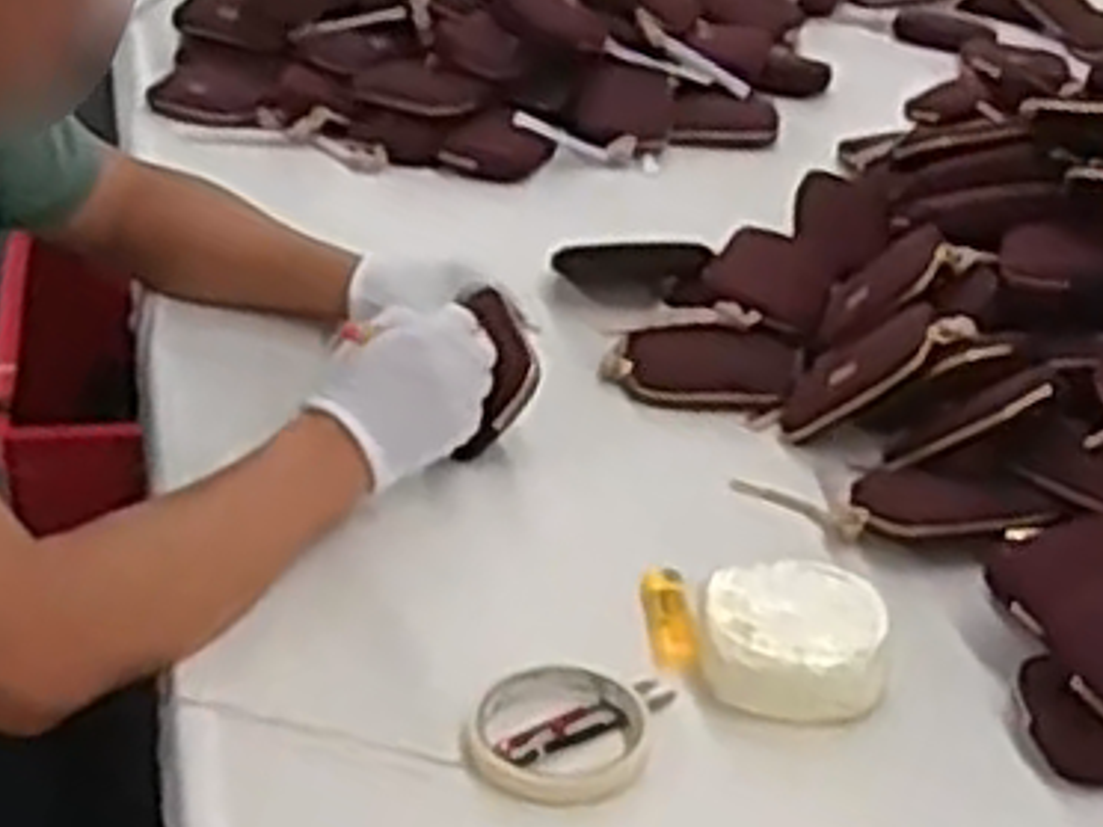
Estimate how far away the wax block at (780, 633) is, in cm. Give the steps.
Endpoints: (696, 642), (888, 642)
Real span ≈ 10.2 cm
Span in pixels = 888 − 696 = 192 px
Focal length ≈ 1720 px
Depth = focal length × real span / span in pixels = 1720 × 10.2 / 192 = 91.4 cm
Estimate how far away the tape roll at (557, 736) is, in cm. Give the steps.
Endpoints: (461, 739), (648, 738)
Real span ≈ 9.3 cm
Span in pixels = √((648 − 461)² + (739 − 738)²) = 187 px
Depth = focal length × real span / span in pixels = 1720 × 9.3 / 187 = 85.5 cm
